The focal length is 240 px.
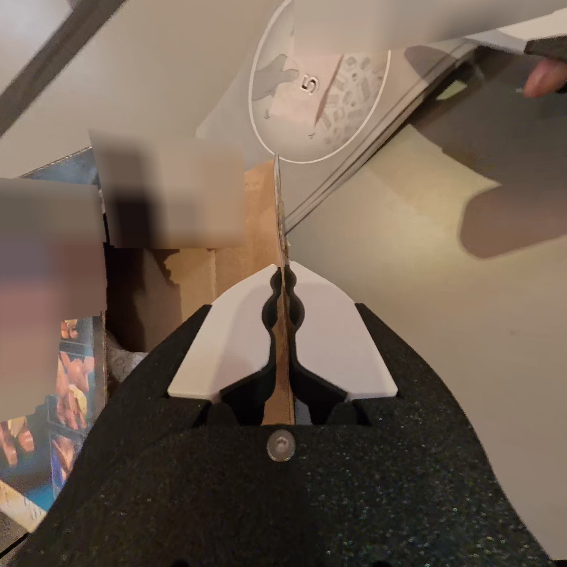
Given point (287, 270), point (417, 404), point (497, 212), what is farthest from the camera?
point (497, 212)

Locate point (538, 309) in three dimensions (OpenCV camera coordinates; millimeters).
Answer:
(163, 16, 153)

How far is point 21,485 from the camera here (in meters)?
0.198

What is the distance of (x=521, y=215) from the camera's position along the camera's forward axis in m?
0.153

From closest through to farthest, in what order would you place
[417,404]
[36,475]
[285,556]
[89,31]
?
[285,556] < [417,404] < [36,475] < [89,31]

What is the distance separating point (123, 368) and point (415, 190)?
0.253 m

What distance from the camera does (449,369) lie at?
169mm

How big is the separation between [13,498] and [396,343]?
341mm

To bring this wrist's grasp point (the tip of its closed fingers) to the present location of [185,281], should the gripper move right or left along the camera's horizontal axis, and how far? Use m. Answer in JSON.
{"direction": "left", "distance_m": 0.080}

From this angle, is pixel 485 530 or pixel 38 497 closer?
pixel 485 530

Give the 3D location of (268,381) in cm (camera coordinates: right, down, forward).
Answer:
(-0.5, 3.0, 7.3)

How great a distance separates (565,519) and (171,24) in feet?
1.636

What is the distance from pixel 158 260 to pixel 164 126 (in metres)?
0.138

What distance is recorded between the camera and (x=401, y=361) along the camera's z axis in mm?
72

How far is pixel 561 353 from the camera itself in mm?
150

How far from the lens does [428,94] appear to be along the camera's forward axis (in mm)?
154

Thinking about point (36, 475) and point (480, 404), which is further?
point (36, 475)

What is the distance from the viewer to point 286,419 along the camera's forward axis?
0.525ft

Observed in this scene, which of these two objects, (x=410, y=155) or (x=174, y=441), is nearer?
(x=174, y=441)

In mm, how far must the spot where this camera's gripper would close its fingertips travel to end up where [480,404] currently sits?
166

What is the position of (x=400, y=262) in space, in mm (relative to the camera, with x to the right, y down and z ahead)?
(87, -15, 176)

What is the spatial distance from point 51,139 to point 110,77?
0.111m

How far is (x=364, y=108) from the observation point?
0.164 metres

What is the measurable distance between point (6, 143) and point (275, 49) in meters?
0.382

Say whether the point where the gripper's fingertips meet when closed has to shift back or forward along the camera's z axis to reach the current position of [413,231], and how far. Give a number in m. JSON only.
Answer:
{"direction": "forward", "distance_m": 0.029}

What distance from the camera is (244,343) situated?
3.07 inches

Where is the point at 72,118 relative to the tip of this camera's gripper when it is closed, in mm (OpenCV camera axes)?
(-242, -181, 130)
